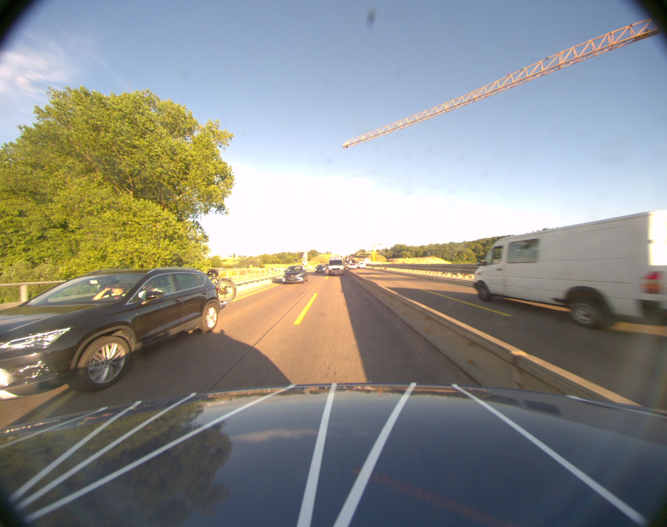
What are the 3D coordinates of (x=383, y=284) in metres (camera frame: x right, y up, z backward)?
(3.45, -1.31, -16.50)

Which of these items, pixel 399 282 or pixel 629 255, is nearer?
pixel 629 255

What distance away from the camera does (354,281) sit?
2017cm

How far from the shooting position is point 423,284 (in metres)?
15.9

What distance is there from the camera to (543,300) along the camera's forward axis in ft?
19.7

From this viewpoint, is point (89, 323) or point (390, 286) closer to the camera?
point (89, 323)

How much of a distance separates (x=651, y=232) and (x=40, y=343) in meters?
8.83

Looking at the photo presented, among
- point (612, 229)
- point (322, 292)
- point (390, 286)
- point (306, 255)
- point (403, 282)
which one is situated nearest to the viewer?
point (612, 229)

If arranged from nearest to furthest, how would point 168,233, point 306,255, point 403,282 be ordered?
point 403,282 < point 168,233 < point 306,255

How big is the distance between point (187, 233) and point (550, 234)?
30.1 metres

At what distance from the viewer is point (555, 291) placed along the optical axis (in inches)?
220

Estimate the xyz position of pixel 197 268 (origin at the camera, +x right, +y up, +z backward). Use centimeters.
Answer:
(-1412, -28, -2405)

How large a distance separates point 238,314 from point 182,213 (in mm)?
23987

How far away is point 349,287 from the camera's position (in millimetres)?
15858

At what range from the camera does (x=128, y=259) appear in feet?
71.9

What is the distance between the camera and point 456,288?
1328cm

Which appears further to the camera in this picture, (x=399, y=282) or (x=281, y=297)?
(x=399, y=282)

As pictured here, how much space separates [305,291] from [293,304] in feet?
14.5

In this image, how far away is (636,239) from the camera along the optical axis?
414 cm

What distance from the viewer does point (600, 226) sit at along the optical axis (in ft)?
15.7

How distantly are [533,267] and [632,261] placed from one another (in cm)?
212

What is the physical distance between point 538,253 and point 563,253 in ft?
1.98

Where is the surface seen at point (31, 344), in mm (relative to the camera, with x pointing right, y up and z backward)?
(-3388, -872, -2614)
